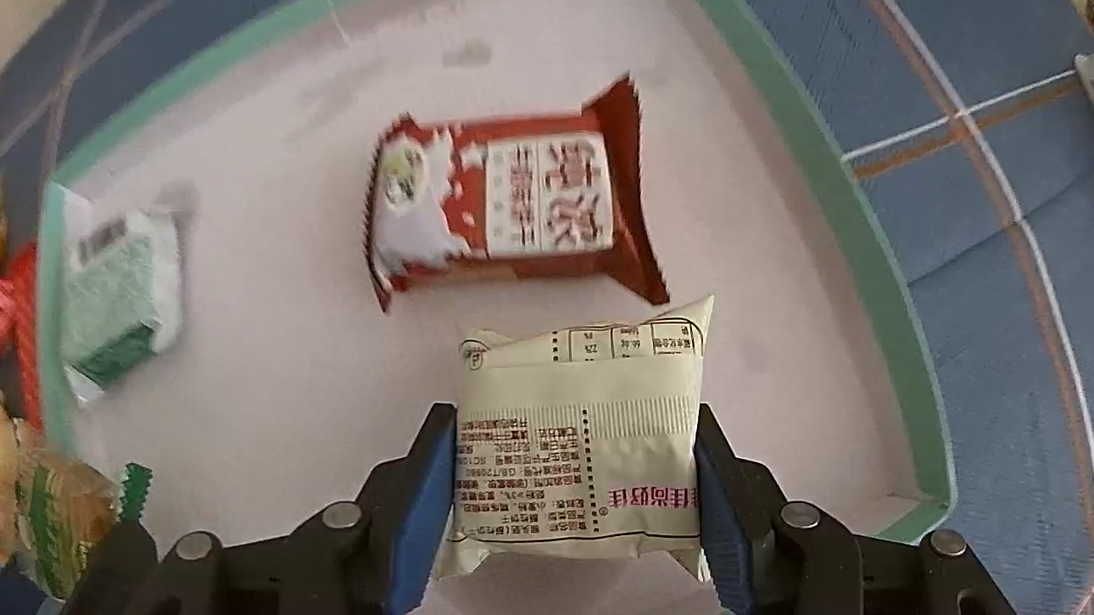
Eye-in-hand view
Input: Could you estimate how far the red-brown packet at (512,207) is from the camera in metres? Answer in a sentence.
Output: The distance between the lens and the red-brown packet at (512,207) is 0.13 m.
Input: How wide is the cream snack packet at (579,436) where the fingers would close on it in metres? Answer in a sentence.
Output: The true width of the cream snack packet at (579,436) is 0.05 m.
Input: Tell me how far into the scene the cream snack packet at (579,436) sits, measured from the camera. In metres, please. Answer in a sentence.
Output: The distance between the camera and the cream snack packet at (579,436) comes out to 0.10 m.
